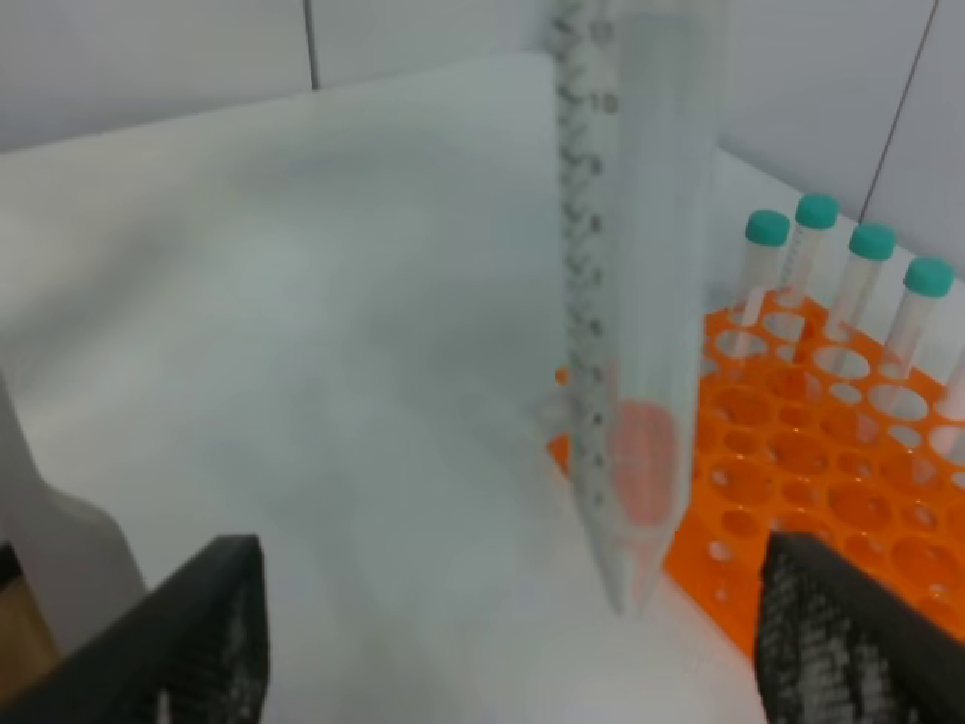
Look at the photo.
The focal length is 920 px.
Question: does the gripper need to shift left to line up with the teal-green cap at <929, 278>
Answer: No

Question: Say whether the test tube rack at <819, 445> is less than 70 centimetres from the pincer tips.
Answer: Yes

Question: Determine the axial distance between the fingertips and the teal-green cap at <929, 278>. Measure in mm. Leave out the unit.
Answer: 304

